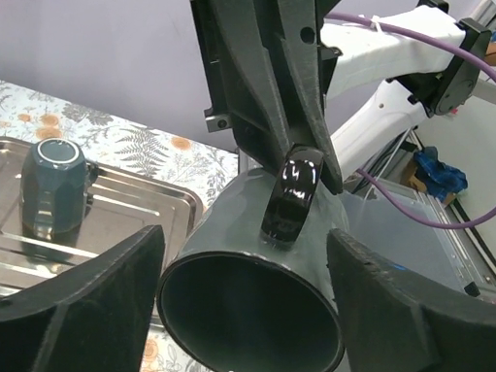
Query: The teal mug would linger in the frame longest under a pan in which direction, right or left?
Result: Left
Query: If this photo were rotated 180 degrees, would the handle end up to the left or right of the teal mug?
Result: Left
